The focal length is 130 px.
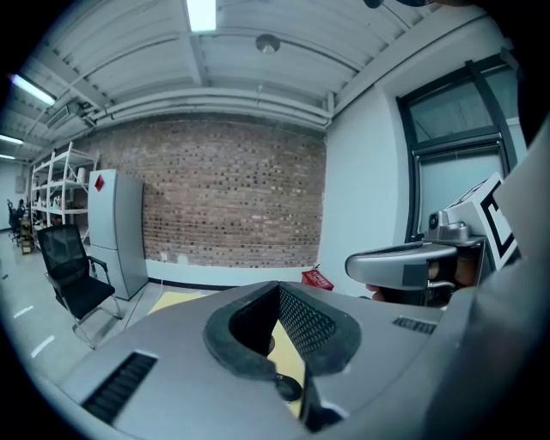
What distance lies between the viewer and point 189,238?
149.6cm

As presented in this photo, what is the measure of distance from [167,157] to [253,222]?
1.46m

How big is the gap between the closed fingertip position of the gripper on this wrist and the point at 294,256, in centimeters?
184.8

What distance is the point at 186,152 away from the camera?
1.38m

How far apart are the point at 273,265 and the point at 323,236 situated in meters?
0.85

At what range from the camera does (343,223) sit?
146.7 centimetres

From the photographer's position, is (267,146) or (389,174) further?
(267,146)

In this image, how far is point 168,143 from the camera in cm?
129.0

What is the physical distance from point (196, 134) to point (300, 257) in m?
2.28

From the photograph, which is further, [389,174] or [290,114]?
[290,114]

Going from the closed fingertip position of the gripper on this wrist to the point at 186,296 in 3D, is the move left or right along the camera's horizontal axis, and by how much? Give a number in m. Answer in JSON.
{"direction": "left", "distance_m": 0.464}

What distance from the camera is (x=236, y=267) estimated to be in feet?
5.51

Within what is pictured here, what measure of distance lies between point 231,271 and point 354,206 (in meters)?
1.76

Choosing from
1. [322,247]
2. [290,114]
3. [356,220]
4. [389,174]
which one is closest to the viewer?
[389,174]

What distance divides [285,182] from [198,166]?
116.3cm

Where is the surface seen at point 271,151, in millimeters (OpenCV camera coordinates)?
(-68, -910, 1646)

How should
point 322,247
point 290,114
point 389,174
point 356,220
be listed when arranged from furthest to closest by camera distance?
point 322,247 → point 290,114 → point 356,220 → point 389,174

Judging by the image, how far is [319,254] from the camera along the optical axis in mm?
1930

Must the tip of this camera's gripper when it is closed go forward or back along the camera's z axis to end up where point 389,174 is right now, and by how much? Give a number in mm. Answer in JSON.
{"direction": "forward", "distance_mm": 762}

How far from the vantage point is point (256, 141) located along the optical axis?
1582 millimetres

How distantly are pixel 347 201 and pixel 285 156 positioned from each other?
100.8 centimetres

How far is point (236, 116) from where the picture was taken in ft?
4.84

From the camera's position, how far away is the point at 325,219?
6.063 feet

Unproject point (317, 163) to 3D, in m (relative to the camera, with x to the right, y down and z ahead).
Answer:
(0.608, -0.825, 1.817)

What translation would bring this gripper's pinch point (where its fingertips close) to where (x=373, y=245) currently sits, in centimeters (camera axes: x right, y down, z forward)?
(88.6, 19.6, 92.1)

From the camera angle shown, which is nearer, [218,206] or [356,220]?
[356,220]

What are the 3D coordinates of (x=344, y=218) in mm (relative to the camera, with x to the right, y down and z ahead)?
(805, 3, 1454)
